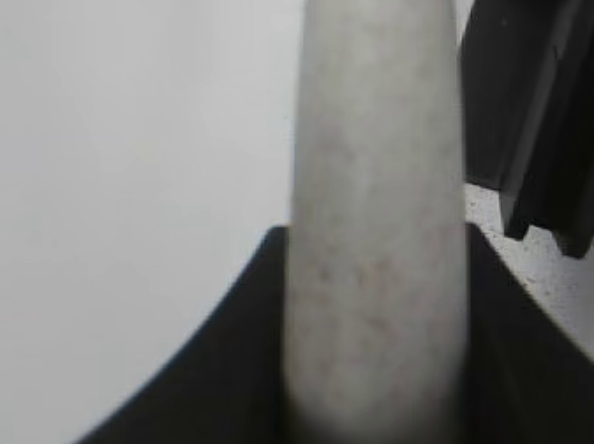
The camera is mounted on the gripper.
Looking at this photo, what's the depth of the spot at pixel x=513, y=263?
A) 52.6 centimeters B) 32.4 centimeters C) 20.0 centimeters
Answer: B
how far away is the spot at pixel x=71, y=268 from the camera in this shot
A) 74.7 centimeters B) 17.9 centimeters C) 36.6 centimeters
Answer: C
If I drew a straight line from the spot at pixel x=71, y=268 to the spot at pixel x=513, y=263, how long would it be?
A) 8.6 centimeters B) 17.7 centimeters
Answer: B
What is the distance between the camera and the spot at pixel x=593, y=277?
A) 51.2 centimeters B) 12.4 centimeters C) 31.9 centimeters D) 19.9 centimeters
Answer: C
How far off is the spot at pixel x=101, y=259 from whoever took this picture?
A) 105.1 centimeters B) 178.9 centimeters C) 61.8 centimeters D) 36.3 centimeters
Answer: D
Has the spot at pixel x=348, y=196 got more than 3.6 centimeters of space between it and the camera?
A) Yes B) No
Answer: A
